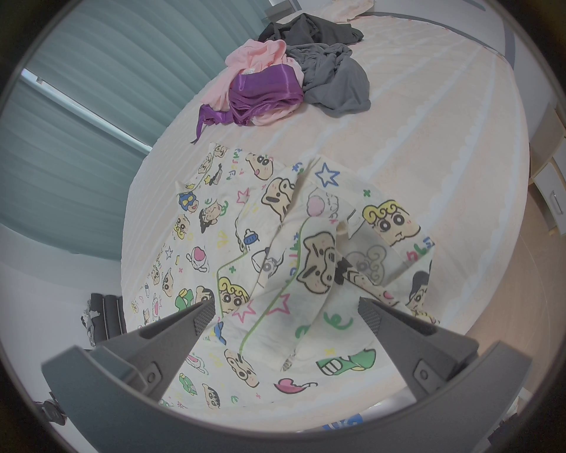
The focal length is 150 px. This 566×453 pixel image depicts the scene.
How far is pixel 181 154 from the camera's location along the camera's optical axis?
40.2 centimetres

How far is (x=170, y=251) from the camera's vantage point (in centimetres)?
26.6

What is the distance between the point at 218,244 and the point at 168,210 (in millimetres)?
241

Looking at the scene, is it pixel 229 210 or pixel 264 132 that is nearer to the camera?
pixel 229 210

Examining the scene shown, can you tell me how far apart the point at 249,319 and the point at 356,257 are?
11.0cm

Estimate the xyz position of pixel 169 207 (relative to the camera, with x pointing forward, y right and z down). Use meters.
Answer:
(0.327, -0.285, -0.049)

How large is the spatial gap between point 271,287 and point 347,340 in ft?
0.29

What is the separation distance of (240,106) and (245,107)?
16mm

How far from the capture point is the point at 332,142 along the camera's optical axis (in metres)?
0.17

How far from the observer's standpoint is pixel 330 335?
0.316 ft

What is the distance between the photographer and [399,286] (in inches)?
3.49

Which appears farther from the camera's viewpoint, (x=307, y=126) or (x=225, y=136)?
(x=225, y=136)

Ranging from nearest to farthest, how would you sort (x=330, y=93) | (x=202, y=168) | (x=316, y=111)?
1. (x=330, y=93)
2. (x=316, y=111)
3. (x=202, y=168)

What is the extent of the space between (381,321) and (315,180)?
0.14m

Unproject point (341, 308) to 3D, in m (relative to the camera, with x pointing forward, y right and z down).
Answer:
(0.101, 0.044, 0.061)

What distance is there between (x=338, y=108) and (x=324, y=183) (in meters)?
0.12

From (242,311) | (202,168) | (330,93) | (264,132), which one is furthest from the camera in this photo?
(202,168)

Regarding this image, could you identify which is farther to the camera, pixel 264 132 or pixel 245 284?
pixel 264 132

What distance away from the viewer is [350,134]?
0.546ft

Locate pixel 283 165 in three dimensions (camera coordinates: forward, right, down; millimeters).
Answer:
(191, 1, -80)

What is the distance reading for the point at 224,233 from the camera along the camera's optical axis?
7.98 inches

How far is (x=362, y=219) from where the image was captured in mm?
131

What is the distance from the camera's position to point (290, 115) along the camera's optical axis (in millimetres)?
224
